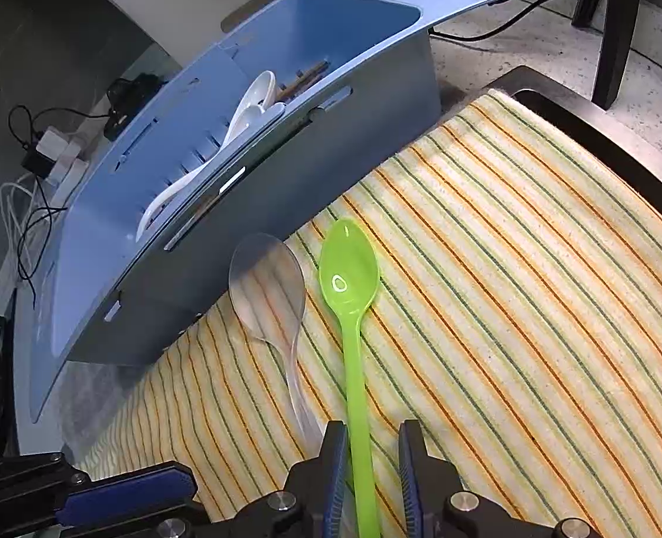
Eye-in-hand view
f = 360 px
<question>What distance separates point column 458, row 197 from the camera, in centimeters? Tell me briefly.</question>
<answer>Around 13.8 centimeters.</answer>
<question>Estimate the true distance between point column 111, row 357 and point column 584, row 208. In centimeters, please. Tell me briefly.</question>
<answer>Around 24.6 centimeters.</answer>
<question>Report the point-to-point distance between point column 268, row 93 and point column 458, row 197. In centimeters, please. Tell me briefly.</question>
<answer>Close to 16.6 centimeters.</answer>
